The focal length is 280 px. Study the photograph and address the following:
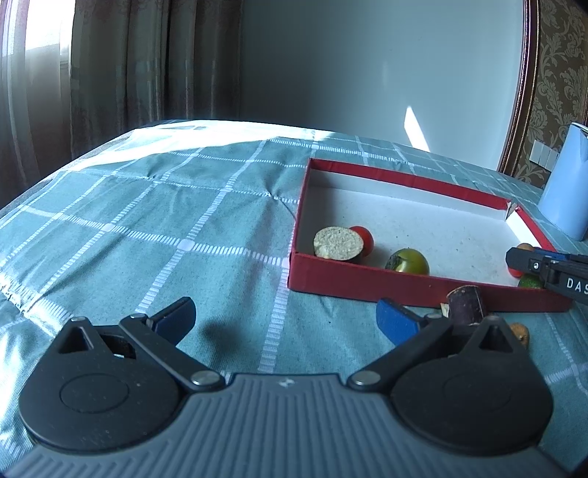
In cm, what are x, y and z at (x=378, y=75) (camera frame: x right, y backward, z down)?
(36.6, -91.4, -62.5)

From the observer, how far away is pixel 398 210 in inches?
11.67

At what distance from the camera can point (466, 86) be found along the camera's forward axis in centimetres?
77.1

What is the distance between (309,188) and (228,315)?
0.653ft

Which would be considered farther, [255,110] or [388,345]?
[255,110]

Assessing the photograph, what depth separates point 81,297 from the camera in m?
0.152

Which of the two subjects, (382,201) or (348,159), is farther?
(348,159)

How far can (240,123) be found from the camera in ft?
1.936

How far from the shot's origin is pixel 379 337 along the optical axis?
0.524 feet

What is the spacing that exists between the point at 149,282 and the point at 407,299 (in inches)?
7.19

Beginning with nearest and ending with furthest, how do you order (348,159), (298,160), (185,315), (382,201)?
(185,315)
(382,201)
(298,160)
(348,159)

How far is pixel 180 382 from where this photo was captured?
59 mm

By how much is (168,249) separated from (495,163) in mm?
1143

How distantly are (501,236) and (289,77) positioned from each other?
1.066 m

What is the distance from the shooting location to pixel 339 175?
0.320 metres

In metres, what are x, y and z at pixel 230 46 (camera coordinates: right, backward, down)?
(-0.250, -1.020, -0.850)

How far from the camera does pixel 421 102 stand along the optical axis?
894mm

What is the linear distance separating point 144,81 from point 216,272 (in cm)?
78.0

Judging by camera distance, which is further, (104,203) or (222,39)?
(222,39)

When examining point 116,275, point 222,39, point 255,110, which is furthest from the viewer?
point 255,110

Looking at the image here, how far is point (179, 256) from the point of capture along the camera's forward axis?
0.205 meters

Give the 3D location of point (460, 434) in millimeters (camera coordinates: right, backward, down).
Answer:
(35, -35, 40)

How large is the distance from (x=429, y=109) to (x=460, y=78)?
0.196 meters
